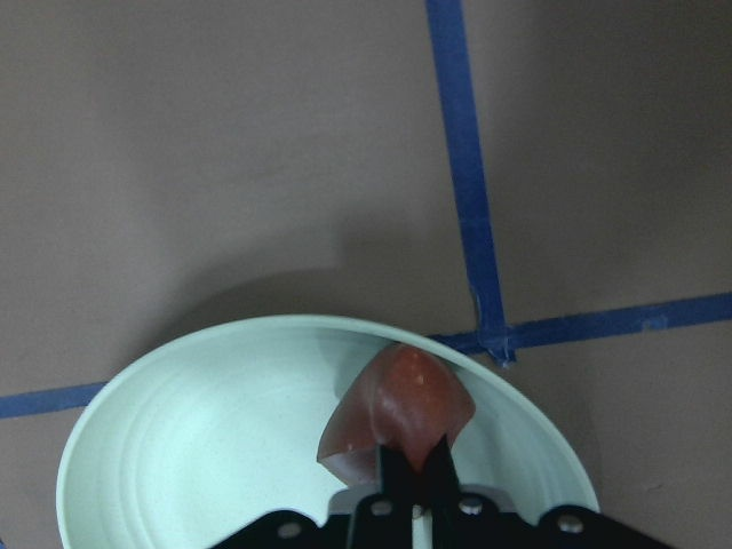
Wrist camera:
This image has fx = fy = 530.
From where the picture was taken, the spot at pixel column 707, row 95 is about 0.153m away.
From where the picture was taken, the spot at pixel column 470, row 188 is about 0.168m away.
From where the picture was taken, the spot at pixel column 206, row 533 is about 0.216m away.
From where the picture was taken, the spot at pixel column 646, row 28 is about 0.149m away.
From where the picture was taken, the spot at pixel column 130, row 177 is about 0.177m away.
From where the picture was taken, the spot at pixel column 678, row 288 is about 0.175m away.
